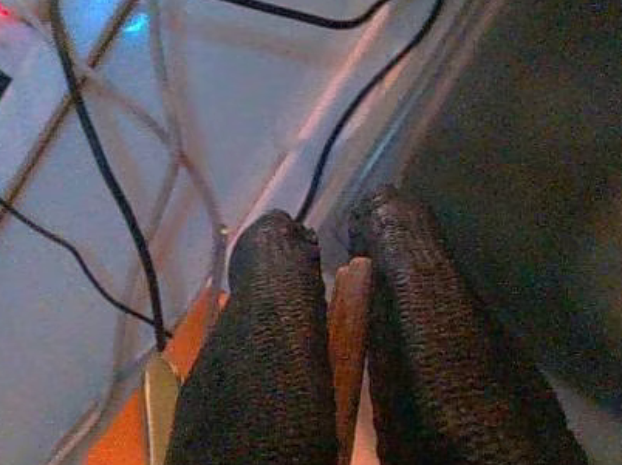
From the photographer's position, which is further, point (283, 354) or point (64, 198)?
point (64, 198)

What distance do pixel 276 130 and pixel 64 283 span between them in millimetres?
190

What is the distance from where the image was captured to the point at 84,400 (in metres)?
0.476

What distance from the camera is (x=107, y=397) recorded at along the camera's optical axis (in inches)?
18.53

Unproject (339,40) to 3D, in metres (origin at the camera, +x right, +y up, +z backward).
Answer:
(0.021, 0.141, -0.452)

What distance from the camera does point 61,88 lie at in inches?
16.35

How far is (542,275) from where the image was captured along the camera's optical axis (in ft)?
1.265

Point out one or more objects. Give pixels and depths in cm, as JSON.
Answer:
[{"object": "thin wooden stick", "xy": [347, 322], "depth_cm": 8.4}]

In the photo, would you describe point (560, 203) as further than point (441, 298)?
Yes

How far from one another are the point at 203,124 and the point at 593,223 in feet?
0.882

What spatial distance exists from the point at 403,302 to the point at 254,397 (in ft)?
0.067

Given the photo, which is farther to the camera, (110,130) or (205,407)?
(110,130)

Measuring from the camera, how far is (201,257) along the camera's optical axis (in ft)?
1.544

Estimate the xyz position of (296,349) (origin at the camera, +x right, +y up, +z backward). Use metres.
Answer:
(-0.002, -0.012, -0.067)

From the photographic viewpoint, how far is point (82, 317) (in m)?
0.459

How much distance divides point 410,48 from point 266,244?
39.5 cm

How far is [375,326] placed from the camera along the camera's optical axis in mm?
79

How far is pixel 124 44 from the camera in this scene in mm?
418
